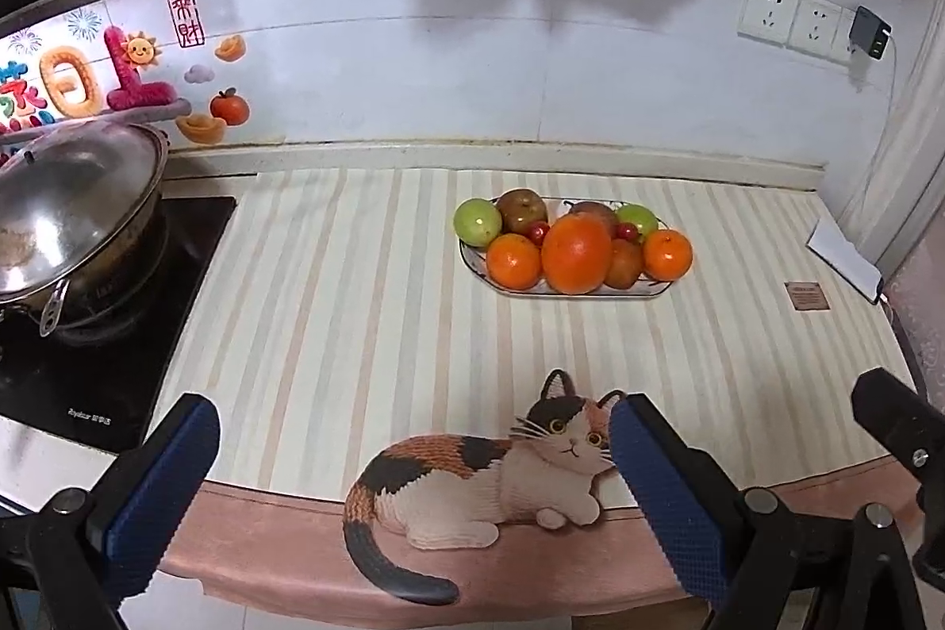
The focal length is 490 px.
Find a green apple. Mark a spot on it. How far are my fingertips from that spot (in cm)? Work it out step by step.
Where the fingertips would meet: pixel (411, 383), depth ~ 13.1 cm
Green apple: pixel (476, 220), depth ~ 53.4 cm
Forward = object depth - fingertip depth = 53.4 - 13.1 = 40.3 cm
Right of the fingertips ~ 7.1 cm
Down from the fingertips ~ -7.4 cm
Total distance = sqrt(forward**2 + right**2 + down**2) = sqrt(40.3**2 + 7.1**2 + (-7.4)**2) = 41.6 cm
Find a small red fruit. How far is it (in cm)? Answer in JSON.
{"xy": [229, 105], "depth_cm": 65.6}
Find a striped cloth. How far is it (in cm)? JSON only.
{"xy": [343, 332], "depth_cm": 53.1}
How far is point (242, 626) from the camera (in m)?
0.880
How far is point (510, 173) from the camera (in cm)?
69.9
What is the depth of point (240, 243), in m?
0.629
